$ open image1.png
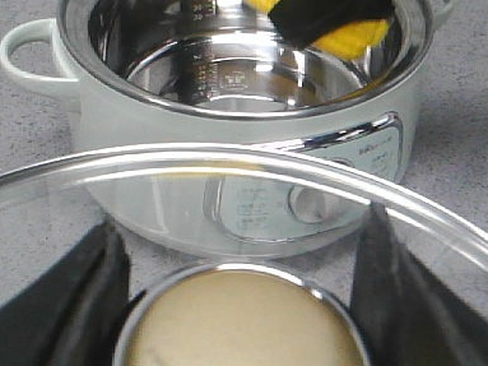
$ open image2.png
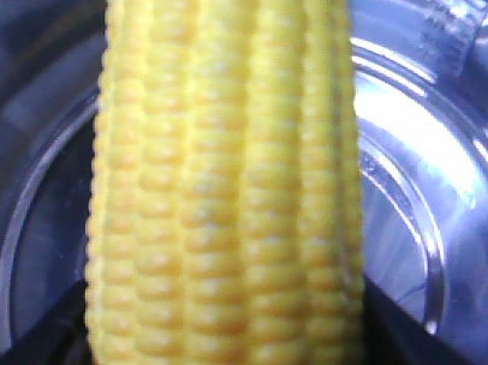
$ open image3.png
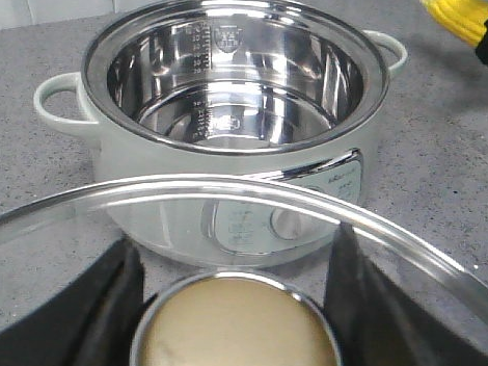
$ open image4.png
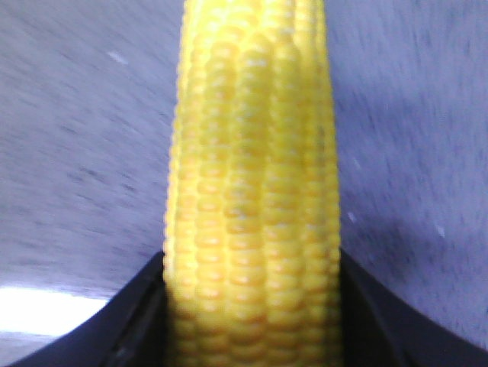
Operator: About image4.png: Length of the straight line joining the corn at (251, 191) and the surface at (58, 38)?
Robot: 16.8cm.
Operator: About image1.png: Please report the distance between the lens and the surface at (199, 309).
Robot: 10.1cm.
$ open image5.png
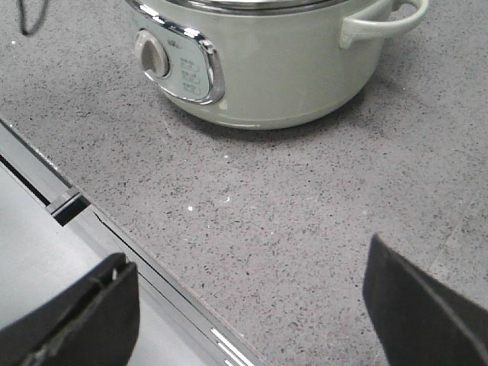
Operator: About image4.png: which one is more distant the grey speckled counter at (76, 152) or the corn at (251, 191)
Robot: The grey speckled counter.
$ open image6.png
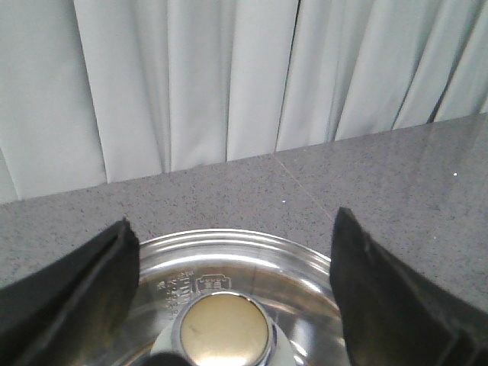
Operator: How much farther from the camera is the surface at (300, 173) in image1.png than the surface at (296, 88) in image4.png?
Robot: 9.9cm.
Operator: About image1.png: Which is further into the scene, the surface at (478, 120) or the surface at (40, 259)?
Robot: The surface at (478, 120).
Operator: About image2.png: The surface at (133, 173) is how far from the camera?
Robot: 8.8cm.
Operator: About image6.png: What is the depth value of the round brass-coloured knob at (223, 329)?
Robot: 15.8cm.
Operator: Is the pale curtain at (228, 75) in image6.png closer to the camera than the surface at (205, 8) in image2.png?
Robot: Nope.
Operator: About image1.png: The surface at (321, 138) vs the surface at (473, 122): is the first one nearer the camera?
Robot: Yep.
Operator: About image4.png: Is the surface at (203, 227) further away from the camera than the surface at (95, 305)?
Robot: Nope.
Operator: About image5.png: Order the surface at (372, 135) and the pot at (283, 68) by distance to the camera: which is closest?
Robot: The pot at (283, 68).
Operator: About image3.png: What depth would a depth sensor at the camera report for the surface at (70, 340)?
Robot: 7.7cm.
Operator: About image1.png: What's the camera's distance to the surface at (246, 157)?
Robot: 19.7cm.
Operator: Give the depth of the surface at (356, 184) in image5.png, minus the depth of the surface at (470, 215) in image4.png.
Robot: 12.6cm.
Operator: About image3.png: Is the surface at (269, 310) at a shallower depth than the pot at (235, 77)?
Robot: Yep.
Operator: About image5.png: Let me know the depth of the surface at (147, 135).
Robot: 37.5cm.
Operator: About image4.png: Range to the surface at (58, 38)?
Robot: 20.3cm.
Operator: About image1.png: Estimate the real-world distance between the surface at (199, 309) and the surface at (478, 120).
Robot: 47.4cm.
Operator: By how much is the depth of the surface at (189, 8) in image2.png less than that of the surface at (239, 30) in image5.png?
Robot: 16.9cm.
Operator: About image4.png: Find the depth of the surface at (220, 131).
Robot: 9.5cm.
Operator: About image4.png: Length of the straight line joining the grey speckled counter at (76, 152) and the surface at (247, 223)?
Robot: 14.1cm.
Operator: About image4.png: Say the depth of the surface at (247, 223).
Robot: 9.1cm.
